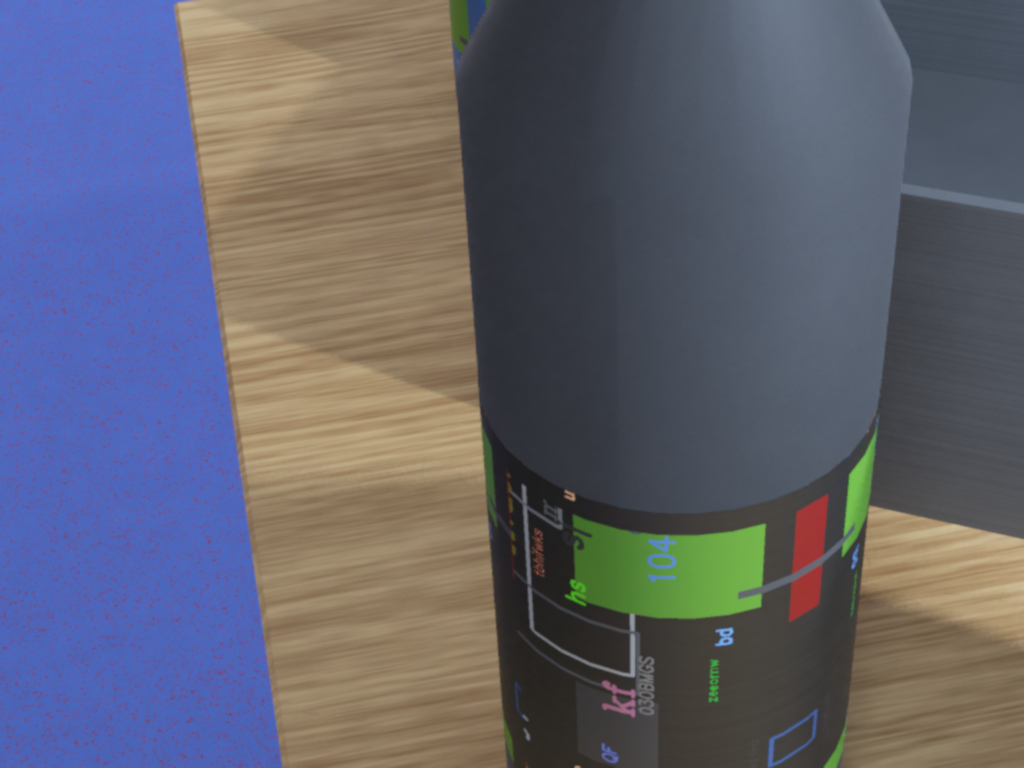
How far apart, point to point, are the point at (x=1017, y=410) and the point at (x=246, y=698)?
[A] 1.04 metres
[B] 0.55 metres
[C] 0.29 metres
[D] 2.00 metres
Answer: [A]
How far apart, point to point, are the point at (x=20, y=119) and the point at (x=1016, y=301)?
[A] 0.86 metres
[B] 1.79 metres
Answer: [B]
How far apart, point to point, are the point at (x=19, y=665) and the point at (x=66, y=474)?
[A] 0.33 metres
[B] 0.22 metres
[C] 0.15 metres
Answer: [B]
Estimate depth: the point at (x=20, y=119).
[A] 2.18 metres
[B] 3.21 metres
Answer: [A]
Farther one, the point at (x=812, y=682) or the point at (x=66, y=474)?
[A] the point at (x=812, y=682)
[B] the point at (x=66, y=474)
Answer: [B]
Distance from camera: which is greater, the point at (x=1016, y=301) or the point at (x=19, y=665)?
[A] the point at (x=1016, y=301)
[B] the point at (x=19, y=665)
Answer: [B]
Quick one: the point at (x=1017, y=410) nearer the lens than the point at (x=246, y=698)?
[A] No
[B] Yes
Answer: [B]
